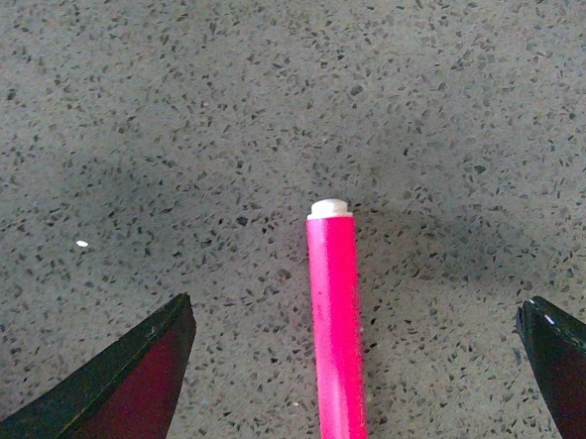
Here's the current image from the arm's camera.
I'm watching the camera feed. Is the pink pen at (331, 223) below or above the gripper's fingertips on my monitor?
above

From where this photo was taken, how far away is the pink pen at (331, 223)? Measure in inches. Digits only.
4.9

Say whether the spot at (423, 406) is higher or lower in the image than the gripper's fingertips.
lower

